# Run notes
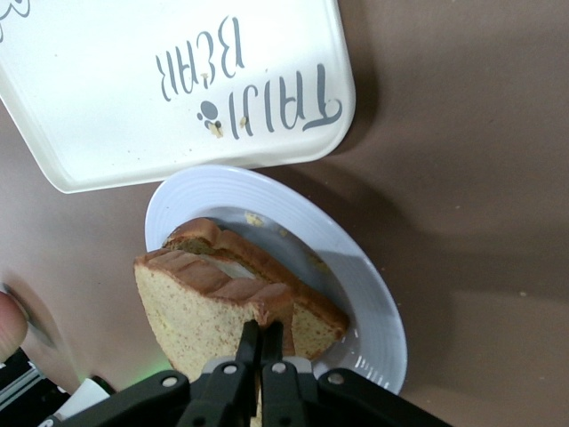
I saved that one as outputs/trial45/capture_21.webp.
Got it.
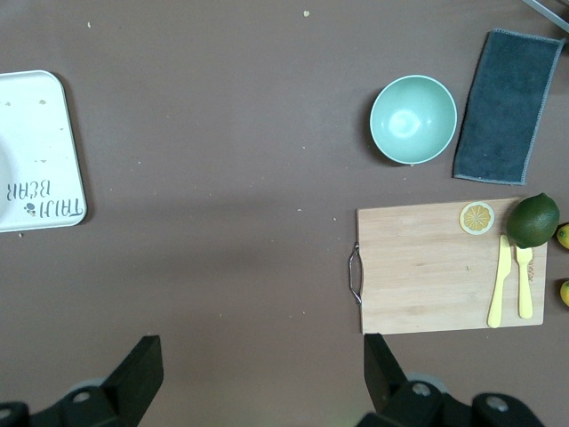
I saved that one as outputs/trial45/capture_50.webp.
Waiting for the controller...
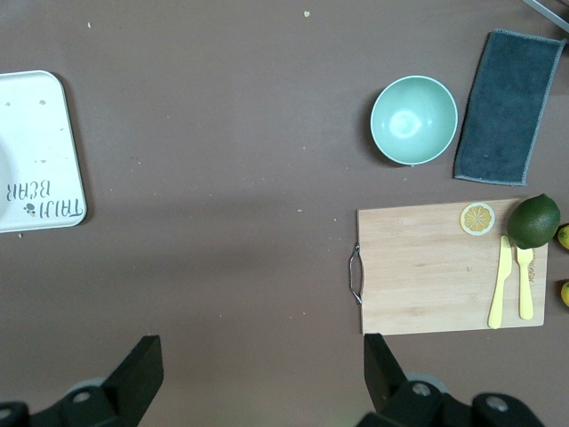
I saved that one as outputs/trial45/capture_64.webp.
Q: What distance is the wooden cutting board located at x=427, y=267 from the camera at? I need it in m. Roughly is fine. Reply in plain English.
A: It's about 0.61 m away.
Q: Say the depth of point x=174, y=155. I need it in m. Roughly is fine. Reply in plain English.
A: Its depth is about 0.60 m.
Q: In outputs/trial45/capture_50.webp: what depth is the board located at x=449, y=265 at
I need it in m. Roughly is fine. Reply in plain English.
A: Its depth is about 0.61 m.
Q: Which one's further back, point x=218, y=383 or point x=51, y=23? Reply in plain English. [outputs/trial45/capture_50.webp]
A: Point x=218, y=383 is farther.
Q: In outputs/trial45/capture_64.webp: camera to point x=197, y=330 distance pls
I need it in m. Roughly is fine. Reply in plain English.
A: I'd say 0.65 m.
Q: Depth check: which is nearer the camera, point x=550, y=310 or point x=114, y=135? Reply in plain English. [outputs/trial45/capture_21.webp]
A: Point x=550, y=310 sits closer.
